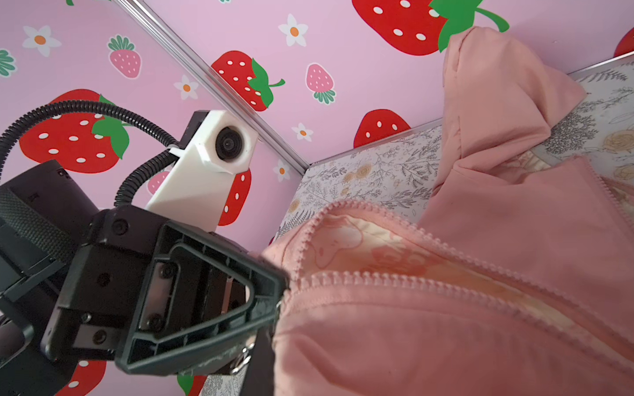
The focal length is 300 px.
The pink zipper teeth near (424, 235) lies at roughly 12.8 centimeters from the camera.
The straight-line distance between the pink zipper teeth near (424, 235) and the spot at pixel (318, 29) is 52.4 centimeters.
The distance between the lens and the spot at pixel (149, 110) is 64.0 centimeters.
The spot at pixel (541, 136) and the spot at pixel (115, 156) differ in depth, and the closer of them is the spot at pixel (541, 136).
